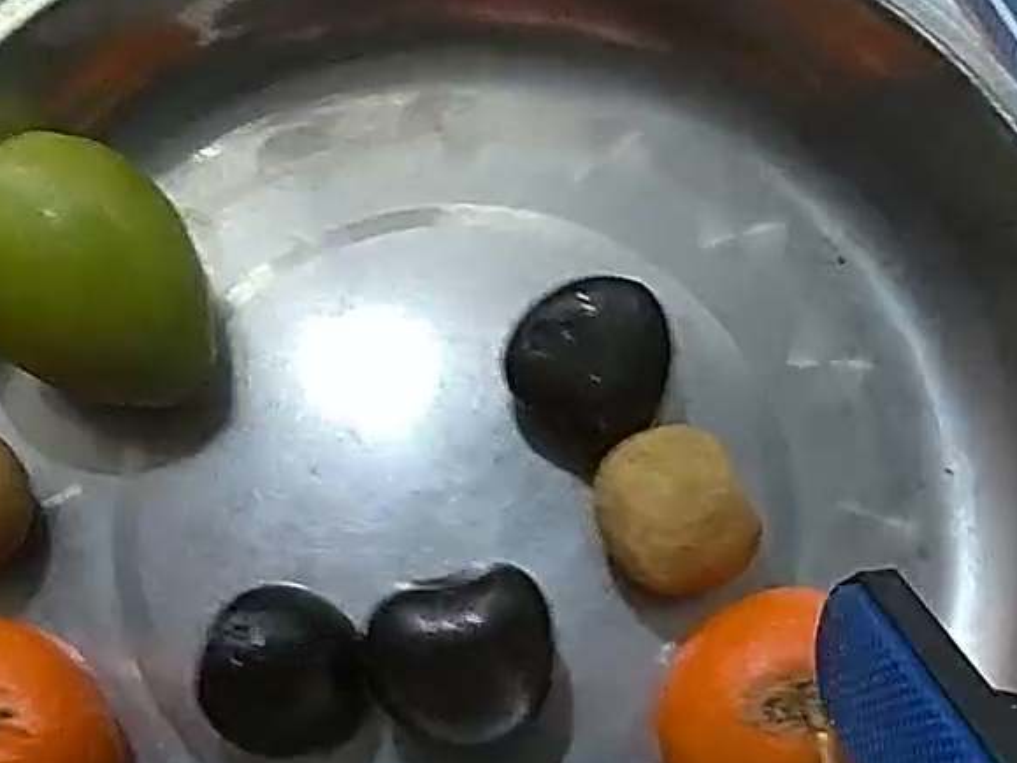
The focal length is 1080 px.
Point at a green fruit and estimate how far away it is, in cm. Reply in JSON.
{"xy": [71, 261], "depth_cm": 16.5}
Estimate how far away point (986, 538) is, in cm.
15.6
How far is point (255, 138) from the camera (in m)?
0.207
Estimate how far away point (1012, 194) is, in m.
0.160
